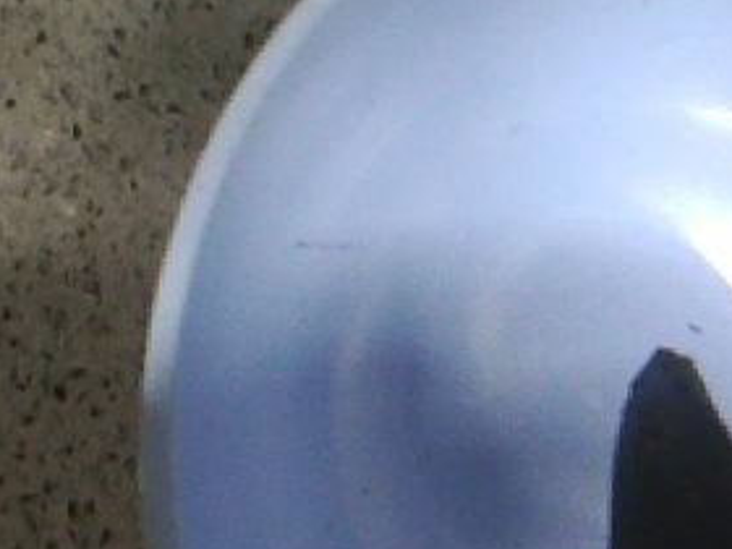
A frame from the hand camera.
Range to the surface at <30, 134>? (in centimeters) 17.7 centimeters.
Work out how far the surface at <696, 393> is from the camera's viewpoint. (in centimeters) 10.9 centimeters.
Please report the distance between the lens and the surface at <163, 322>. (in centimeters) 12.4 centimeters.
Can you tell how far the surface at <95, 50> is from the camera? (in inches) 7.1 inches.
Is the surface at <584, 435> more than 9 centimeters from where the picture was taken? Yes.
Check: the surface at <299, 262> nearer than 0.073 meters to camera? No.
